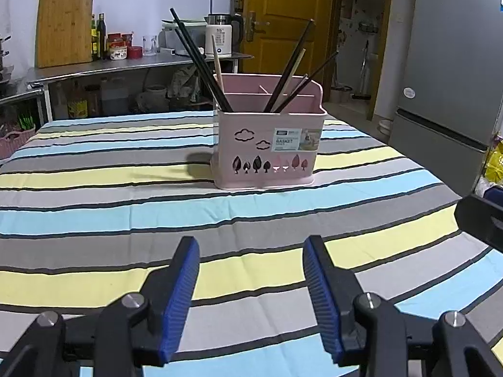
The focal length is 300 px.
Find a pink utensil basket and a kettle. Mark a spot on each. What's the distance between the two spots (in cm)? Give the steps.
Pink utensil basket: at (259, 150), depth ≈ 39.4 cm
Kettle: at (219, 29), depth ≈ 143.6 cm
Difference across the image ≈ 71.5 cm
Depth difference = 143.6 - 39.4 = 104.2 cm
Total distance = √(difference across the image² + depth difference²) = √(71.5² + 104.2²) = 126.4 cm
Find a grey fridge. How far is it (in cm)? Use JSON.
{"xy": [459, 75], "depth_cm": 98.9}
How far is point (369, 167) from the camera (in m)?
0.49
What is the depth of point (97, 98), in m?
1.47
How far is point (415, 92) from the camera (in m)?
1.18
